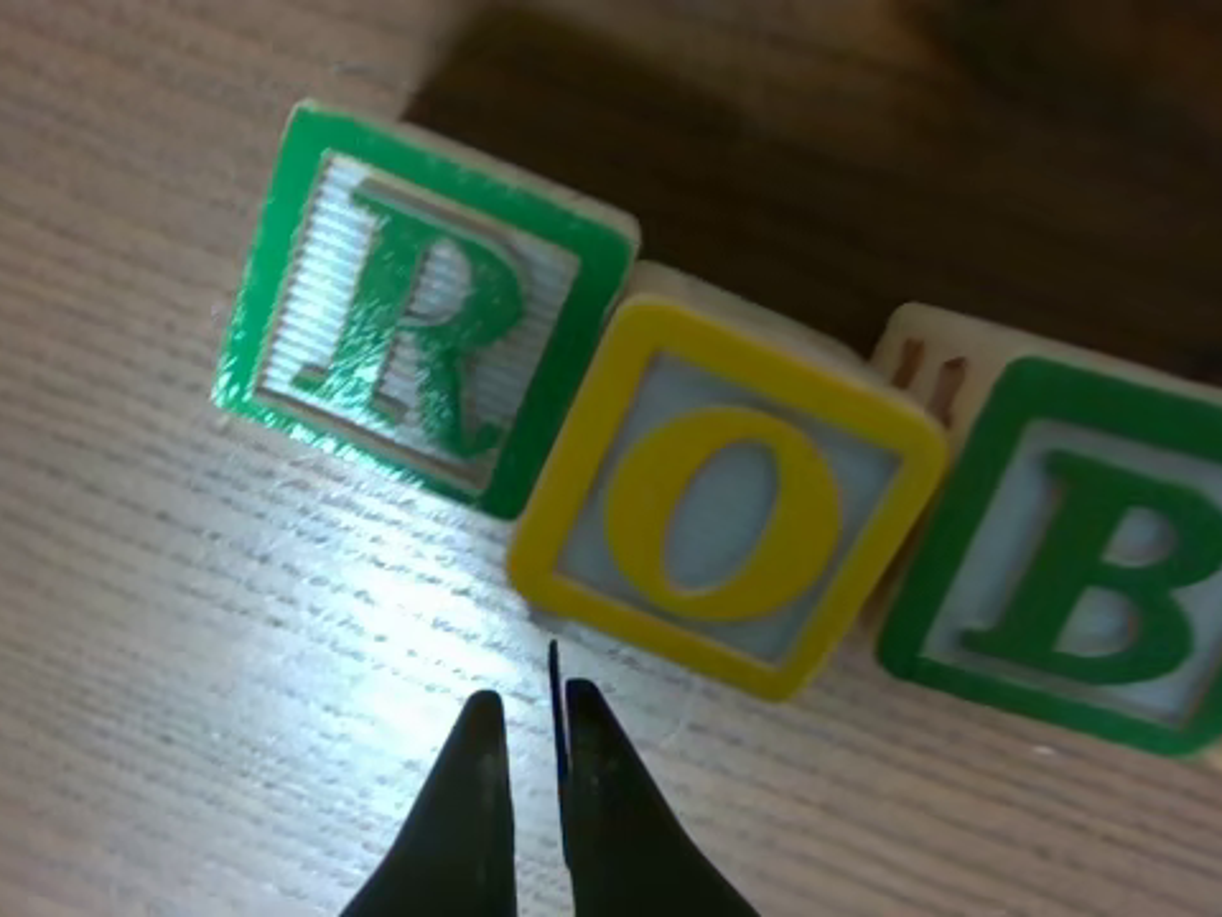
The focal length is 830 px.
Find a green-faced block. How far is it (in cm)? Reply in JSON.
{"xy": [1113, 582], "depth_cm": 6.7}
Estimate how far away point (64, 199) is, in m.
0.102
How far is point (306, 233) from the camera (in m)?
0.069
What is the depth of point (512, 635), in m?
0.112
